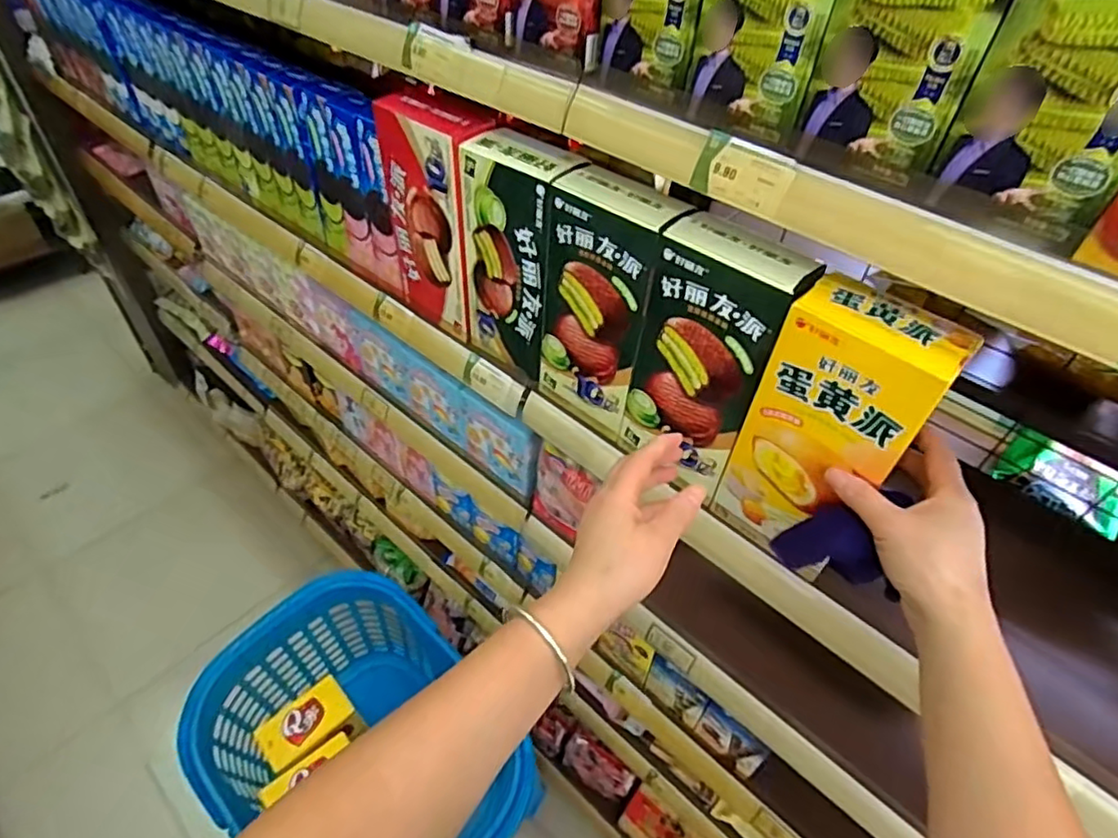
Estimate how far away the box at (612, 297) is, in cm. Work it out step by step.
Edges: (628, 177), (555, 398)
Actual span ≈ 22.0 cm
Apparent span = √((628 - 555)² + (398 - 177)²) = 233 px
Focal length ≈ 610 px
Distance from the camera = focal length × actual span / apparent span = 610 × 22.0 / 233 = 57.6 cm
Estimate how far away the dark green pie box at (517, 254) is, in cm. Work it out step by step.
Edges: (529, 135), (480, 350)
Actual span ≈ 23.0 cm
Apparent span = √((529 - 480)² + (350 - 135)²) = 221 px
Distance from the camera = focal length × actual span / apparent span = 610 × 23.0 / 221 = 63.5 cm
